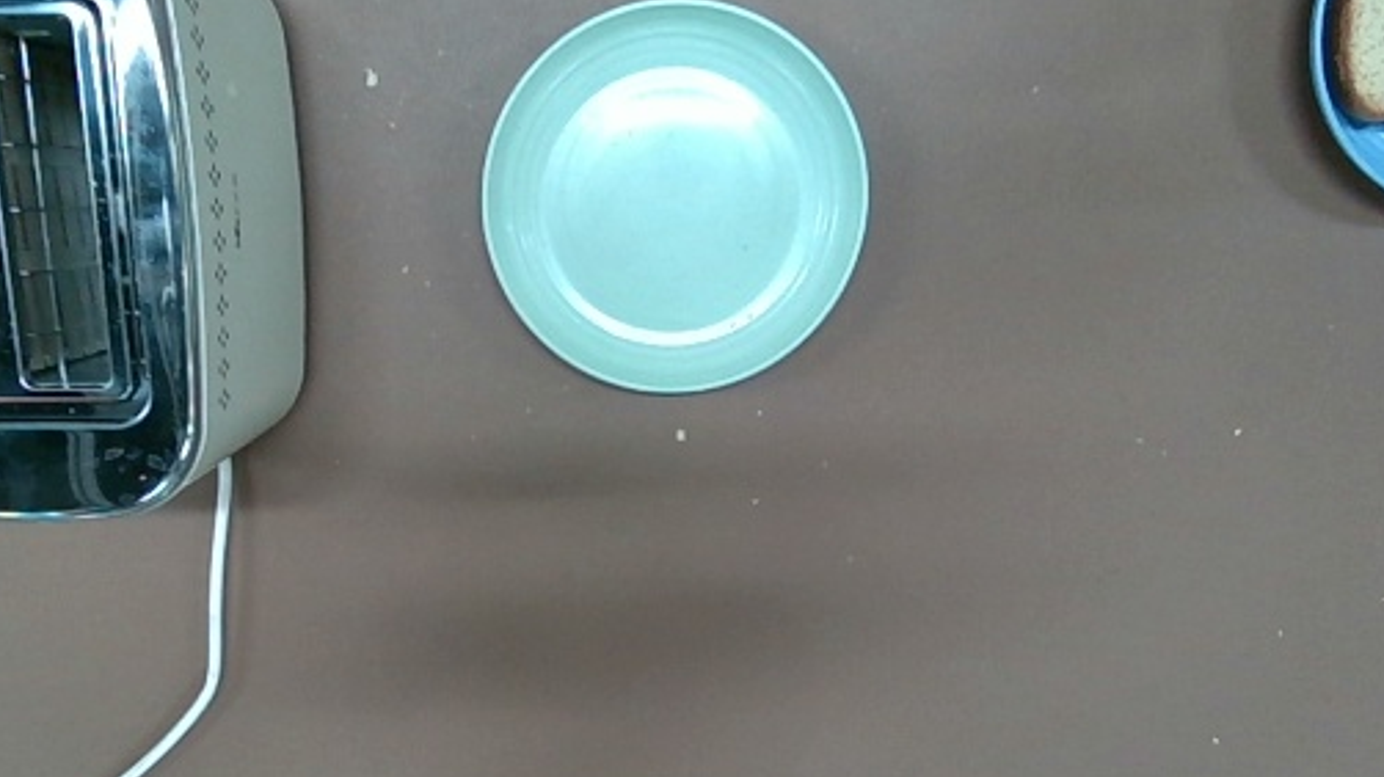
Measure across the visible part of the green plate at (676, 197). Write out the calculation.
True span ≈ 20.1 cm
Edges: (481, 197), (869, 197)
Span in pixels = 869 - 481 = 388 px
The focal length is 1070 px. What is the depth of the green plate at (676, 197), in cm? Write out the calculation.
Distance = focal length × true span / span in pixels = 1070 × 20.1 / 388 = 55.4 cm
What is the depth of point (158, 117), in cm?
39.6
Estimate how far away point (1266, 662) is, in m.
0.635
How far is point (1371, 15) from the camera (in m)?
0.522
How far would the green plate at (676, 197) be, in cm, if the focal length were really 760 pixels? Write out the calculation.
Distance = focal length × true span / span in pixels = 760 × 20.1 / 388 = 39.4 cm
